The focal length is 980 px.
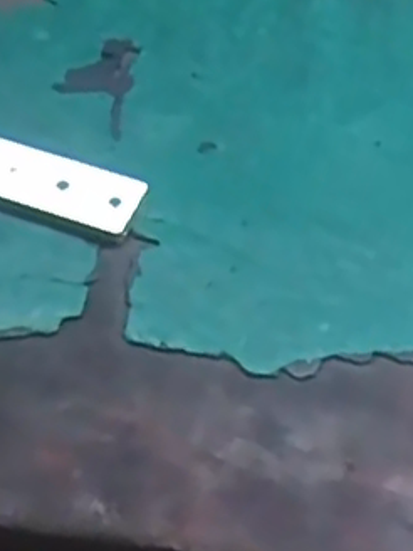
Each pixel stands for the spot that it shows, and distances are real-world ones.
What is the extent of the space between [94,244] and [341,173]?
0.149 metres

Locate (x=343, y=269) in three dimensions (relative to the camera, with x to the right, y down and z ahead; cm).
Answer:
(7.4, -0.3, 53.6)

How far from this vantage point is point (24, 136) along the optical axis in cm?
58.9

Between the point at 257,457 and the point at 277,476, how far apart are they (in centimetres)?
1.3

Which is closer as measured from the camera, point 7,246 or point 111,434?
point 111,434

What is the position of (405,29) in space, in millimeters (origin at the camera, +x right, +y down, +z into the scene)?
(134, -166, 646)

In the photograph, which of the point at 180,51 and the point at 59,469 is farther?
the point at 180,51

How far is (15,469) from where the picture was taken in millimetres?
478

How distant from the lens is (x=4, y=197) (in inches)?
21.91

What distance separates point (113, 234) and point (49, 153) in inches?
2.74

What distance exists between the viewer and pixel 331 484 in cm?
46.9

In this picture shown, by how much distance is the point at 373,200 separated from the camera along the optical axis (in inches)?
22.06

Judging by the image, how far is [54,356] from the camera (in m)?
0.511

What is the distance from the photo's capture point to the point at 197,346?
511 millimetres

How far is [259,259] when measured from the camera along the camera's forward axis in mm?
540

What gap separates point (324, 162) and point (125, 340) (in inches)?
6.49

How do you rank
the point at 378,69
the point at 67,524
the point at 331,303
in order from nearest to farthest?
the point at 67,524
the point at 331,303
the point at 378,69

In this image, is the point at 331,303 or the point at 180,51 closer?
the point at 331,303

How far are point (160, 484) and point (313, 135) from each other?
9.34 inches

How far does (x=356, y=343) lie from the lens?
513 mm

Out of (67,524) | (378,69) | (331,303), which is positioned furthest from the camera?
(378,69)

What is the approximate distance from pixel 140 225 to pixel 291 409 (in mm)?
137

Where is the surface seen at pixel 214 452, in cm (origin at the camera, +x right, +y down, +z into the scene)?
(0.4, 8.3, 48.0)
